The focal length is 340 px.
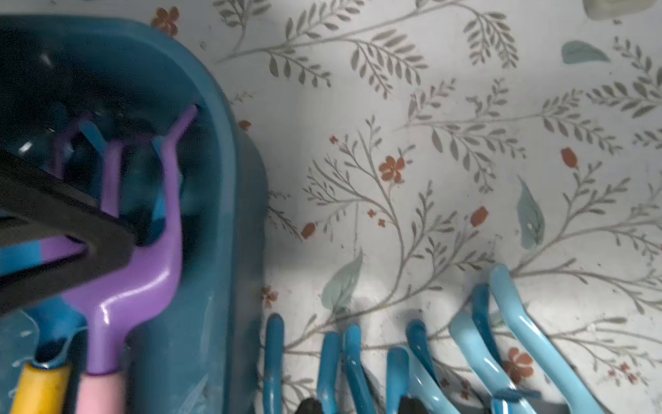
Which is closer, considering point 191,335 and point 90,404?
point 90,404

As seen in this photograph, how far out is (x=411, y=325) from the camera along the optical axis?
0.541 ft

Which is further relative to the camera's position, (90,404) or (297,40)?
(297,40)

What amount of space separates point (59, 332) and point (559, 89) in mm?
273

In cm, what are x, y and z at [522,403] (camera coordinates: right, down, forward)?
(8.5, 8.1, 14.1)

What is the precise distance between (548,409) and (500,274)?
6.6cm

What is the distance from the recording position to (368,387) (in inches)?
6.40

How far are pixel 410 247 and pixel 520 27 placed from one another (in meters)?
0.119

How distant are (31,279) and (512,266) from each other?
19.0 cm

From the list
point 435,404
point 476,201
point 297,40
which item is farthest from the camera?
point 297,40

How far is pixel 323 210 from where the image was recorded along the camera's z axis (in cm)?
17.8

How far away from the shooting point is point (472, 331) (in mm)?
151

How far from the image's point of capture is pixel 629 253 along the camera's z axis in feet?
0.501

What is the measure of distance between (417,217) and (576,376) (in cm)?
10.1

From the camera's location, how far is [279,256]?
0.590 ft

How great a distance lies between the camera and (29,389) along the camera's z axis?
0.538 ft

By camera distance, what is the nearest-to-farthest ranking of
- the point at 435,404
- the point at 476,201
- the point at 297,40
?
the point at 435,404
the point at 476,201
the point at 297,40

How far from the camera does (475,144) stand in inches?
6.65

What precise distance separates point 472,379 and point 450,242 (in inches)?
2.52

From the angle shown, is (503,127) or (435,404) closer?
(435,404)

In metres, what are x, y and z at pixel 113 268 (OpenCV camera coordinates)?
(-0.083, 0.023, 0.140)

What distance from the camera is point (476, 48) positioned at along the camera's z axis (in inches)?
6.78

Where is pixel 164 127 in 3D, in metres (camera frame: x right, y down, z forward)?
(-0.085, -0.038, 0.189)
